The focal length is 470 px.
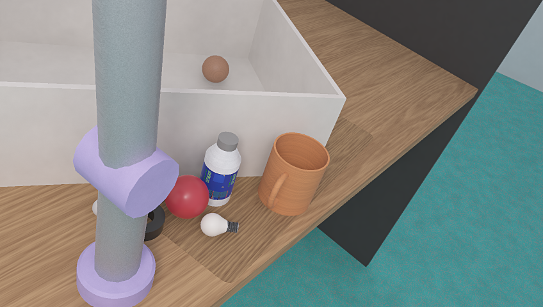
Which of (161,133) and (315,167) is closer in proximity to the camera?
(161,133)

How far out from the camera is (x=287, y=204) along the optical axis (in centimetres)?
74.6

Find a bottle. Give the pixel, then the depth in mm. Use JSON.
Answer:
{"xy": [221, 168], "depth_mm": 684}

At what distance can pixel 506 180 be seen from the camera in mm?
2642

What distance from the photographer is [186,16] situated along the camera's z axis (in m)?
0.99

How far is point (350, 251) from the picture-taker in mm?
1893

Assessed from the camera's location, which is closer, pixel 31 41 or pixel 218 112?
pixel 218 112

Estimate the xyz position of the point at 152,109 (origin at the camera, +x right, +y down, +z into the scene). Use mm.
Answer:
(-103, -38, 406)

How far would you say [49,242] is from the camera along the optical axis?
612mm

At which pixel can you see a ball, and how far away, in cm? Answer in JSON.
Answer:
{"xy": [215, 69], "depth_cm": 95.7}

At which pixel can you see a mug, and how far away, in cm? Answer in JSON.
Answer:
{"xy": [291, 176], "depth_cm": 71.0}

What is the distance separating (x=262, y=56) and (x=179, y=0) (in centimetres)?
20.9

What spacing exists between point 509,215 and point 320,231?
3.613 feet

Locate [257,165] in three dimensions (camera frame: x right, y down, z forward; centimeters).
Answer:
(-2.3, 2.0, 79.6)

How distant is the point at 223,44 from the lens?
1.07 metres

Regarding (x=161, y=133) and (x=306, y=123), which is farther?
(x=306, y=123)

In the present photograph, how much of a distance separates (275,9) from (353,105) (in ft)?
0.93

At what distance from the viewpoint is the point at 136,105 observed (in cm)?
39.0

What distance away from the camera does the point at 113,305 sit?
0.55 metres

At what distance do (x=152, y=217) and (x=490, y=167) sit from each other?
246.7 cm
